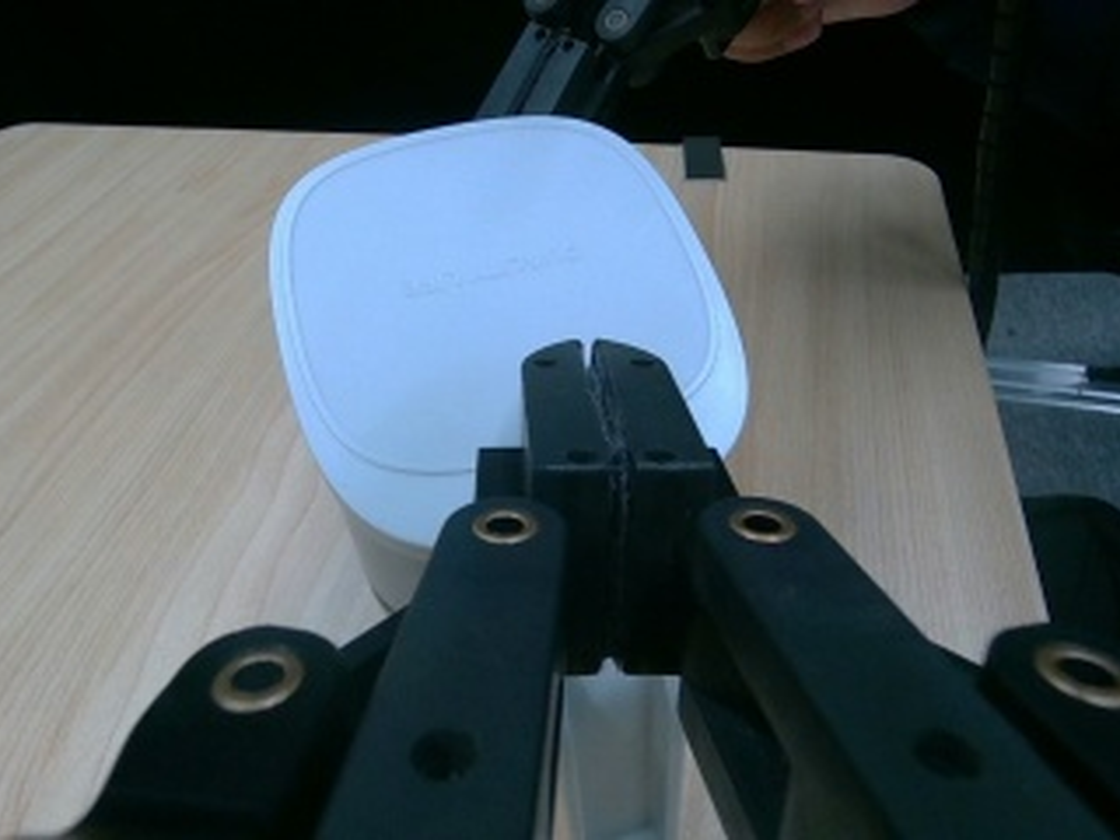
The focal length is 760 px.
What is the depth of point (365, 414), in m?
0.12
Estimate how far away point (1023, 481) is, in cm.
100.2
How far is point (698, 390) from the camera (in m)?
0.13
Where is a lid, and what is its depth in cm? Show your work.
Pixel: (484, 239)
Endpoints: (287, 380), (701, 249)
Size in the image = sqrt((701 - 287)^2 + (380 - 249)^2) = 434 px
Physical size: about 8.0 cm
Distance from the camera = focal length * physical size / size in the image = 760 * 8.0 / 434 = 14.0 cm
